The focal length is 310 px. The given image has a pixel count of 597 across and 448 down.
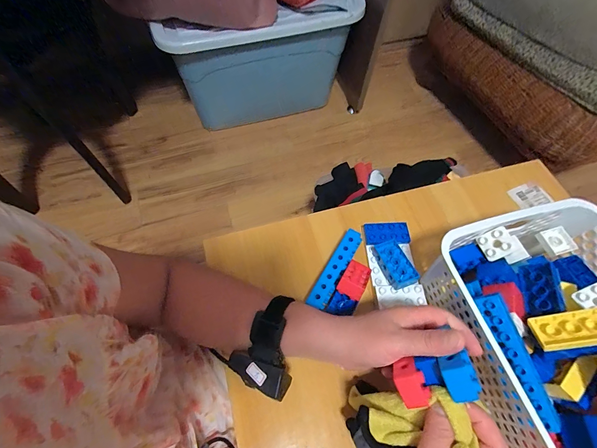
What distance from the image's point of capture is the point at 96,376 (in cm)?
23.4

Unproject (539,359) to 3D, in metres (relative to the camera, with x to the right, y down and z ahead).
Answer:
(0.244, 0.138, 0.323)

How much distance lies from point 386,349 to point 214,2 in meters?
0.933

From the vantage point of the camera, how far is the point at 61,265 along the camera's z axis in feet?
0.753

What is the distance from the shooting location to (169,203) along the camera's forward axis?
41.11 inches

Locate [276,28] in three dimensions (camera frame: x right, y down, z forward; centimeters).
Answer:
(-6.5, -55.1, 86.8)

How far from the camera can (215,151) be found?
3.728 feet

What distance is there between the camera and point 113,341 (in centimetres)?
26.5

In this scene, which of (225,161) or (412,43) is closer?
(225,161)

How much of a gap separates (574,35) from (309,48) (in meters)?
0.721

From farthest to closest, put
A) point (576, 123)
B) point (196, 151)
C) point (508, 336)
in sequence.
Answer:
point (196, 151), point (576, 123), point (508, 336)

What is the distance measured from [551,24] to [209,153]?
1.110 meters

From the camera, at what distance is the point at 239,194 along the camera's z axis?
1.063m

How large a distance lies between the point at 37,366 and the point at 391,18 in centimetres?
176.3

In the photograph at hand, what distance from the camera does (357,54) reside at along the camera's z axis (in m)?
1.174

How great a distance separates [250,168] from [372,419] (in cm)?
93.1

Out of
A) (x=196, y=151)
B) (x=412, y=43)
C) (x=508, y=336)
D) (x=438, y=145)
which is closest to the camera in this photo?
(x=508, y=336)

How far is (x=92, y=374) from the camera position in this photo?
23.2cm

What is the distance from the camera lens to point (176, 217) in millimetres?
1036

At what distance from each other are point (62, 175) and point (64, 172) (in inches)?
0.65

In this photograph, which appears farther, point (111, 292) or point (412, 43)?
point (412, 43)

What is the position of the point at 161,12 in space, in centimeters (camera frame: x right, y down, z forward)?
(-37.4, -57.1, 81.5)
